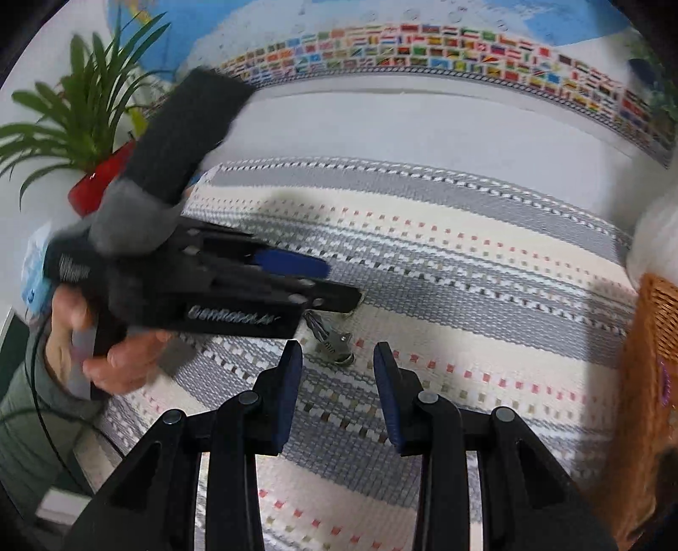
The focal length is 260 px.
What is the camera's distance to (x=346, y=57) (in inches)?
7.85

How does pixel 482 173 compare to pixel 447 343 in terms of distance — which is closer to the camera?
pixel 447 343

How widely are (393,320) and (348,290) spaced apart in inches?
1.72

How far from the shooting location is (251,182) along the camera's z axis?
1.091 ft

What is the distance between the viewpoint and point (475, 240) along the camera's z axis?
210 millimetres

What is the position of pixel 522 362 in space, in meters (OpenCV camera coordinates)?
(0.128, 0.055, 0.141)

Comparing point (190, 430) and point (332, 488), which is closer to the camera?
point (190, 430)

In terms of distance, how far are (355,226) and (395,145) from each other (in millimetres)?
120

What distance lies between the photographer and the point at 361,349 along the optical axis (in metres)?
0.173

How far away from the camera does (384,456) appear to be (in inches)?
4.99

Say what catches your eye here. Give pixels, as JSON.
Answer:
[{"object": "flag-bordered world map", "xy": [423, 46]}, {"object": "red-potted plant", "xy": [80, 126]}]

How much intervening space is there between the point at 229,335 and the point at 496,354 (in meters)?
0.164

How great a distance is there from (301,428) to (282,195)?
0.250 metres

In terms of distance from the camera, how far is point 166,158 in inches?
2.79

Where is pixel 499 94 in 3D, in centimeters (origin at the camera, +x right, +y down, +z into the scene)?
(15.7, -18.2, 16.6)

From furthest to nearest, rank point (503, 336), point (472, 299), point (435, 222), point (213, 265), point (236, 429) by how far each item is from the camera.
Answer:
point (435, 222)
point (472, 299)
point (503, 336)
point (213, 265)
point (236, 429)

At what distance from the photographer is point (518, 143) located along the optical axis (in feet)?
0.638

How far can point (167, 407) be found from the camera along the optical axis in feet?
0.533
